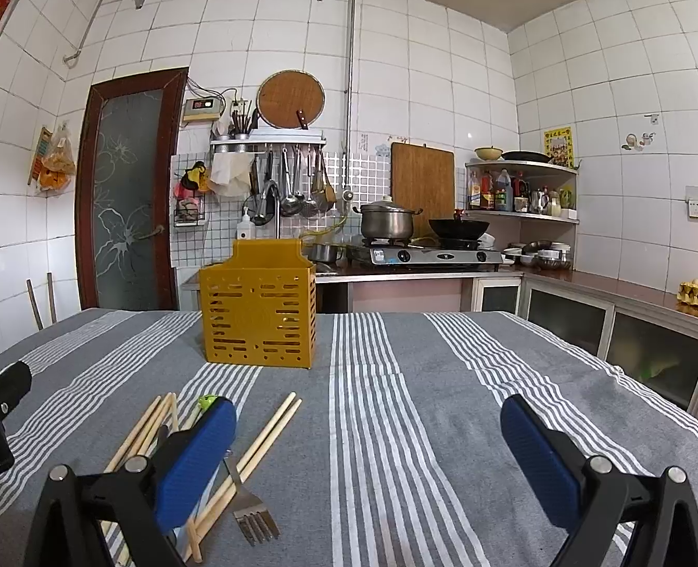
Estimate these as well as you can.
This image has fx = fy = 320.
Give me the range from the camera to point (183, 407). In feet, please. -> 1.0 ft
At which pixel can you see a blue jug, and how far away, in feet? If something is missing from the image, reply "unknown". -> unknown
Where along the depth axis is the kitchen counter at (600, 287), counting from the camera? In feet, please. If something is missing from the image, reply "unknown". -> 3.5 ft
